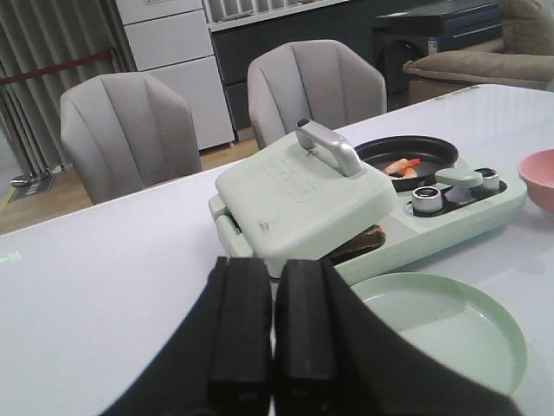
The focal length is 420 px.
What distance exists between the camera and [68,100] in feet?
5.148

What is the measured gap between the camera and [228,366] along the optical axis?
2.89 inches

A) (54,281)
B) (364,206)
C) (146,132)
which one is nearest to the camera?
(364,206)

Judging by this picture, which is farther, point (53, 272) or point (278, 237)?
point (53, 272)

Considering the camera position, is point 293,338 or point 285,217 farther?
point 285,217

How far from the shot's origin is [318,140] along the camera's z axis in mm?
508

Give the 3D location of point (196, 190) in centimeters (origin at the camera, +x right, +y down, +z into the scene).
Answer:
(-16.5, 0.3, 86.5)

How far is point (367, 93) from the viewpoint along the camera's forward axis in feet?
4.720

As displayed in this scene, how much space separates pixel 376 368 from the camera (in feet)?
0.222

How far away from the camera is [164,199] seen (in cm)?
85.1

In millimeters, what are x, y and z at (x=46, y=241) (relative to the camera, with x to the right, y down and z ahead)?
(-422, 96, 781)

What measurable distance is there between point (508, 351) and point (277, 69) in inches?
48.26

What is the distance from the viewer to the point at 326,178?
494mm

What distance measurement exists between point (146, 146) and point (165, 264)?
1199 millimetres

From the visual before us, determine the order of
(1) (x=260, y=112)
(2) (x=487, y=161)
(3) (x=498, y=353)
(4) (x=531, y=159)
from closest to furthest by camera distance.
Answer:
(3) (x=498, y=353) < (4) (x=531, y=159) < (2) (x=487, y=161) < (1) (x=260, y=112)

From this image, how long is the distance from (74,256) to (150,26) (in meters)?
2.708

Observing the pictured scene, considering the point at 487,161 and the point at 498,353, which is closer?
the point at 498,353

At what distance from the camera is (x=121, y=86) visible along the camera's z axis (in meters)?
1.679

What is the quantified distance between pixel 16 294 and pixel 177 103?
1.156 m

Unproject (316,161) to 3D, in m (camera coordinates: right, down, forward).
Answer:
(0.049, -0.034, 0.535)

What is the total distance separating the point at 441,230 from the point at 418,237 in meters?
0.030

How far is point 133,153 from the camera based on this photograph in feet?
5.677

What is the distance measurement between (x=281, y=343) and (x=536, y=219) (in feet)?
1.885
